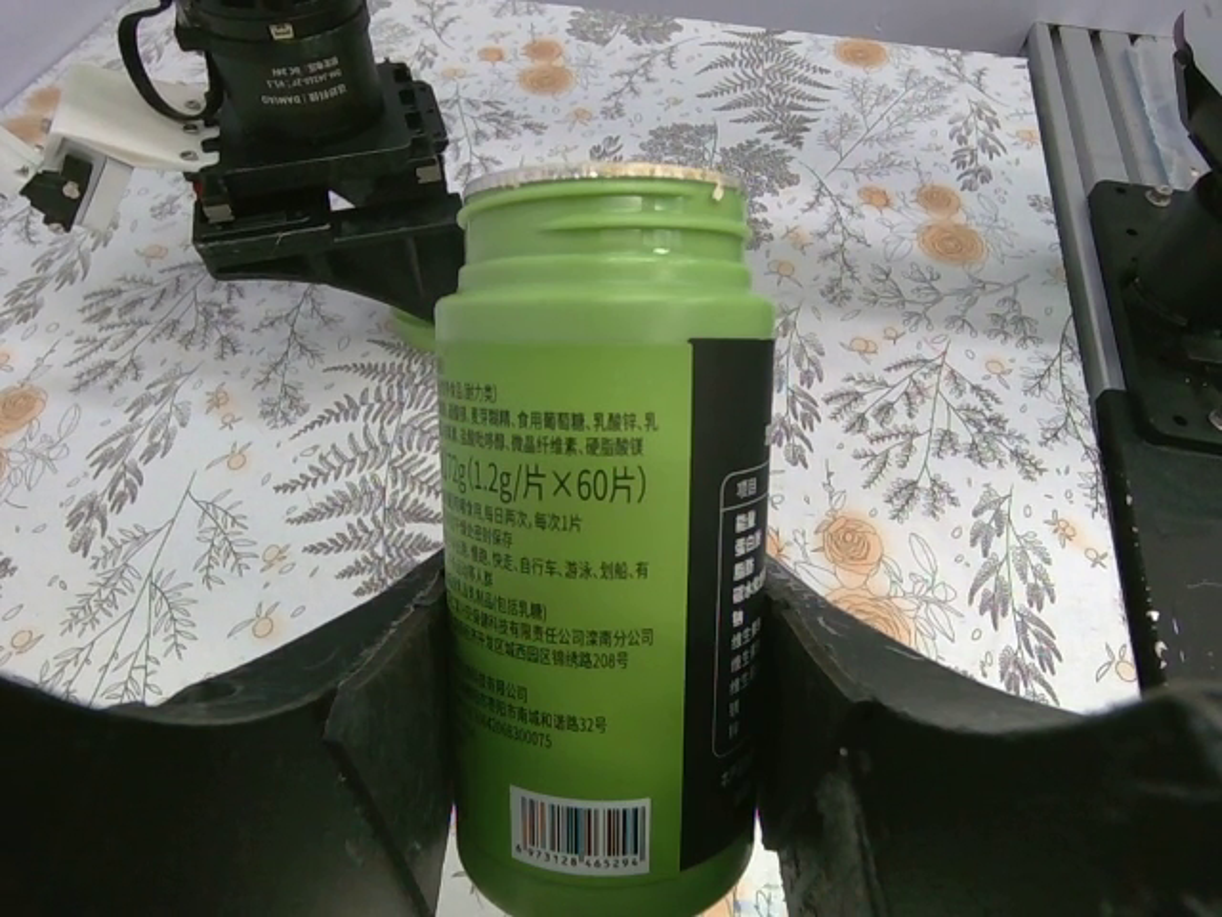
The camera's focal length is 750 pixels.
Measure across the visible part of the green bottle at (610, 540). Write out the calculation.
True span: about 4.4 cm
Endpoints: (445, 540), (764, 540)
Span in the image = 764 - 445 = 319 px
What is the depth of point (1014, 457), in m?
0.35
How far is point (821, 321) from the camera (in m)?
0.40
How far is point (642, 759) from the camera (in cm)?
9.7
